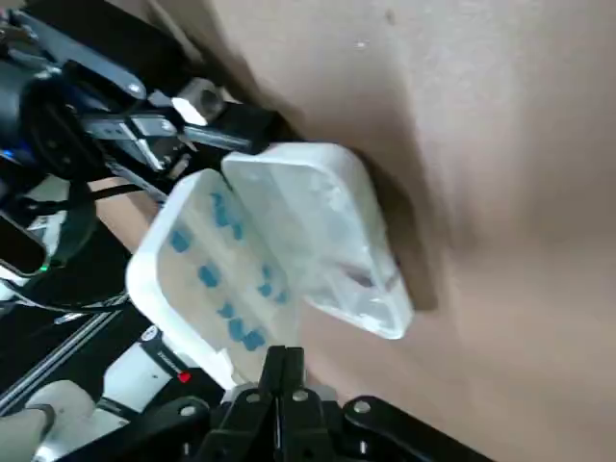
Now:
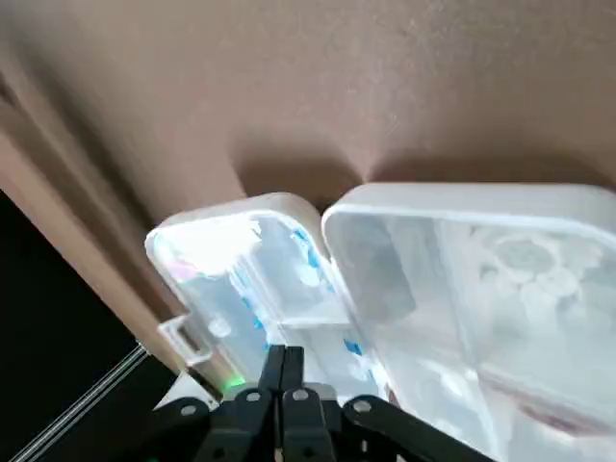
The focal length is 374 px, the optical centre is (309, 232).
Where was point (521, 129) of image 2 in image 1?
[307, 113]
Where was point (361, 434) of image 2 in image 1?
on the gripper
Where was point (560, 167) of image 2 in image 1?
[327, 135]
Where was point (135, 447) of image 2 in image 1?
on the gripper
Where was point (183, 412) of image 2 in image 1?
on the gripper
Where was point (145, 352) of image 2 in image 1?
hidden
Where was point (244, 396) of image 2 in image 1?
on the gripper
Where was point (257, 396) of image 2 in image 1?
on the gripper
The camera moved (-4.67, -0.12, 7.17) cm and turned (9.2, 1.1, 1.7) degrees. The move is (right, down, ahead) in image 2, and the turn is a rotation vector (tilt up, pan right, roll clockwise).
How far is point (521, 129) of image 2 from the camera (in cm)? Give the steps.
Same point in image 1: (307, 113)
Lens distortion: small
With the camera's turn undone = (307, 113) rotated by (-9.2, -1.1, -1.7) degrees = (297, 177)
Parallax in x = 297 − 521 = -224 px
Pixels from centre = 297 − 309 = -12 px
Depth = (focal length × move right − pixels from centre × move ahead) ÷ parallax = (374 × (-4.67) − (-12) × 7.17) ÷ (-224) = (-1746.58 − (-86.04)) ÷ (-224) = -1660.54 ÷ (-224) = 7.4 cm
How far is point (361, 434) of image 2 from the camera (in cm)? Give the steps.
Same point in image 1: it moves with the camera, so can't triangulate
Estimated depth ≈ 9.7 cm
